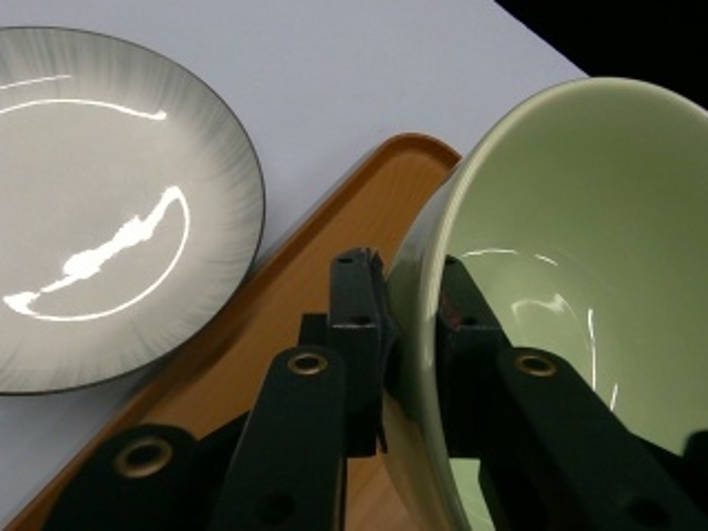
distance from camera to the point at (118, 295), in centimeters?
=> ~22.0 centimeters.
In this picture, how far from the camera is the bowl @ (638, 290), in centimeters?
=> ~14.3 centimeters.
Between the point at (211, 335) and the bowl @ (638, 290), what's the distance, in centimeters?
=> ~17.7 centimeters.
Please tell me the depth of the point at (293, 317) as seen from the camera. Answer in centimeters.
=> ~24.5 centimeters.
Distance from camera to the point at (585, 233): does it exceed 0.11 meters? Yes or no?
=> Yes.
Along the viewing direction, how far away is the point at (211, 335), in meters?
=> ~0.229 meters.
